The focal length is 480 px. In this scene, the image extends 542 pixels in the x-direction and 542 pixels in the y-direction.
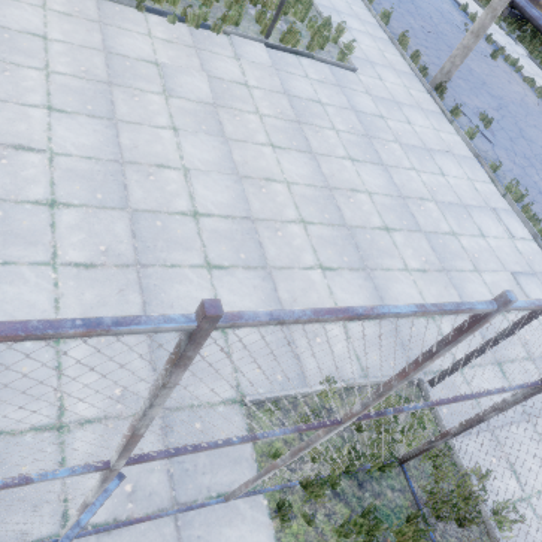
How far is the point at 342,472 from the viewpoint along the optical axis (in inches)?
231

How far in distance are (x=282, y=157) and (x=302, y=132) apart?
125 centimetres

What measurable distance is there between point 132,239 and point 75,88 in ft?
10.7

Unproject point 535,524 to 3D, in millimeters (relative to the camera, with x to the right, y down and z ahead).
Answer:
(3683, 3510, 6655)

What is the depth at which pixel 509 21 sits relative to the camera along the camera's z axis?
27.1 metres

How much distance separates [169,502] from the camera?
497 cm

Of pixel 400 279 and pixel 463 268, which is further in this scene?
pixel 463 268

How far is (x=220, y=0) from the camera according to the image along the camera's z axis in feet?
41.0

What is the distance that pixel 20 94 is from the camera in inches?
293

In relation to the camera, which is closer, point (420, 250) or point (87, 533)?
point (87, 533)

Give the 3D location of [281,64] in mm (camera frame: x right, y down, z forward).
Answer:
(278, -5184, 11749)

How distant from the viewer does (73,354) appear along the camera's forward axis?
5.44 meters

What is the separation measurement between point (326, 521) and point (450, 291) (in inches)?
202

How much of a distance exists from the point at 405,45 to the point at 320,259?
11719 millimetres

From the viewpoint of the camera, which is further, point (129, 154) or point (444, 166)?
point (444, 166)

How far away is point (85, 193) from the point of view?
6839 millimetres

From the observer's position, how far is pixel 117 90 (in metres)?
8.48

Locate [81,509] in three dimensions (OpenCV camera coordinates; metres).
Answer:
(-1.31, 1.66, 3.47)

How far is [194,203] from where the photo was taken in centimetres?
761

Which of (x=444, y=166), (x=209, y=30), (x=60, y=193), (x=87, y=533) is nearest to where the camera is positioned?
(x=87, y=533)

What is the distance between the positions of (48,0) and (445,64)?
11411 millimetres

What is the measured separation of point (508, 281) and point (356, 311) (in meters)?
9.46

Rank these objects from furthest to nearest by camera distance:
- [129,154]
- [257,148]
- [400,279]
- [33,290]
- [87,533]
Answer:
[257,148] → [400,279] → [129,154] → [33,290] → [87,533]
